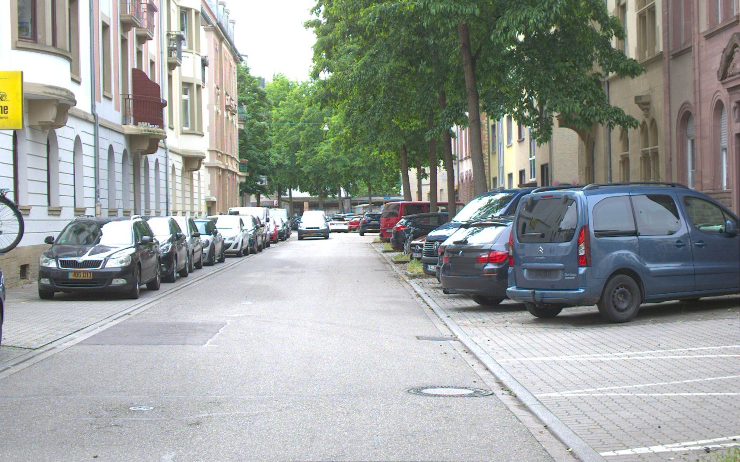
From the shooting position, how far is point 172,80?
169ft

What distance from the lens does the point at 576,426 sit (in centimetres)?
987

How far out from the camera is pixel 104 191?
3655 centimetres

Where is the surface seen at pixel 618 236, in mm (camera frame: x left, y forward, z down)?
(-3264, 17159, 137)

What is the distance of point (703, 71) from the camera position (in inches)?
1192

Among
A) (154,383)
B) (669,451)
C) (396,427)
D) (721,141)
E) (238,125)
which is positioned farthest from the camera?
(238,125)

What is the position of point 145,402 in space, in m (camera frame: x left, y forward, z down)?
(1.86, 11.06, 1.46)

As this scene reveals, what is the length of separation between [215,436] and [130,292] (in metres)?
14.1

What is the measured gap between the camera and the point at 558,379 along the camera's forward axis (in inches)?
495

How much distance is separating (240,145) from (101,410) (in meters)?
69.8

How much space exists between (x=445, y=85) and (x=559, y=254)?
23.2 metres

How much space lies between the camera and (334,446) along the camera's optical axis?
897 centimetres

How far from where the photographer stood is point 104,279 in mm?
22790

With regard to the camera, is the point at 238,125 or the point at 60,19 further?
the point at 238,125

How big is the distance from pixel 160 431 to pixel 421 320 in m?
10.6

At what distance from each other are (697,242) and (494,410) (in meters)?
8.11

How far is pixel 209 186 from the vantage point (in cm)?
6455

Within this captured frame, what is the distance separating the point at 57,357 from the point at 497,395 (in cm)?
543

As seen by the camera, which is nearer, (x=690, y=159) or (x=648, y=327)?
(x=648, y=327)

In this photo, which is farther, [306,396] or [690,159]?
[690,159]

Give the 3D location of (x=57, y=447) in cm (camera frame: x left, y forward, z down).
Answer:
(209, 891, 148)

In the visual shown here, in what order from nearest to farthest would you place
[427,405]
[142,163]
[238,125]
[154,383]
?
[427,405] < [154,383] < [142,163] < [238,125]

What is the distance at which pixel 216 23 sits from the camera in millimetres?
65466
